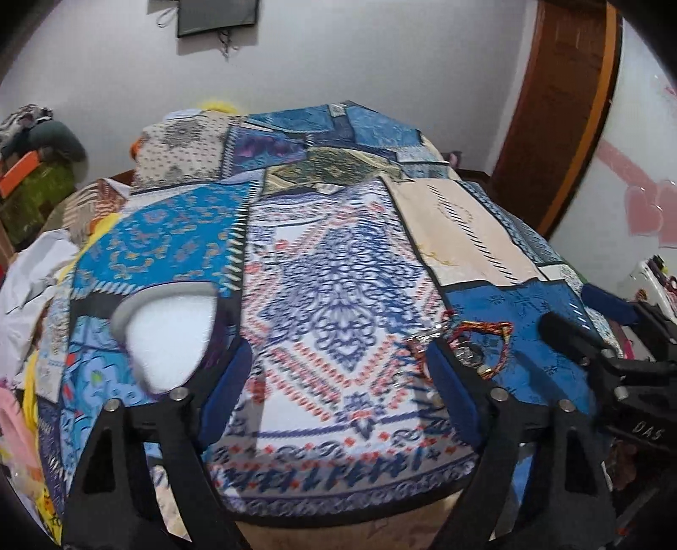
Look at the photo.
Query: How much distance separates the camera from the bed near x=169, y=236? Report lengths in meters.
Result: approximately 0.251 meters
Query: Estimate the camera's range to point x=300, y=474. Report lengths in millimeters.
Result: approximately 93 millimeters
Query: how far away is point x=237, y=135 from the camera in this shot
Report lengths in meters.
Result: approximately 0.517 meters
